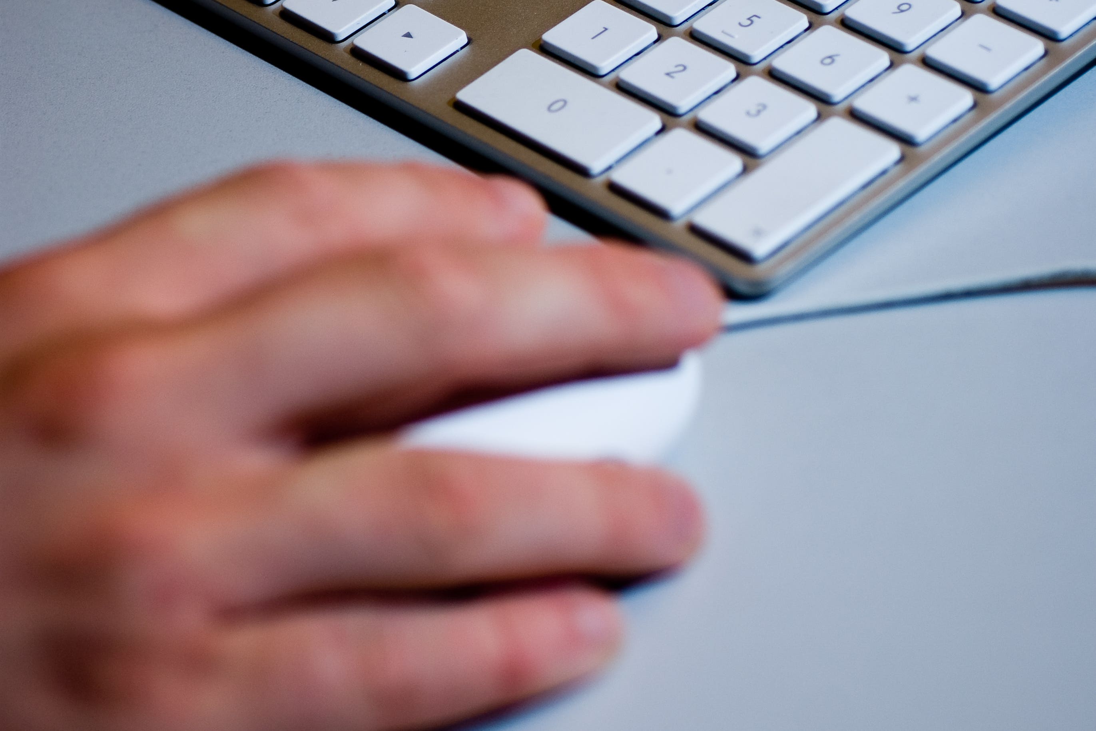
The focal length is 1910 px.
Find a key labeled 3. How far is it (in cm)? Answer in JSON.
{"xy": [756, 115], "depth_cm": 32.7}
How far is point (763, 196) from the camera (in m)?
0.313
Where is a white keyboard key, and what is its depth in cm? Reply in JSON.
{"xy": [796, 188], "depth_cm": 31.3}
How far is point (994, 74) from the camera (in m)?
0.332
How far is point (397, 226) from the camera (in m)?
0.276
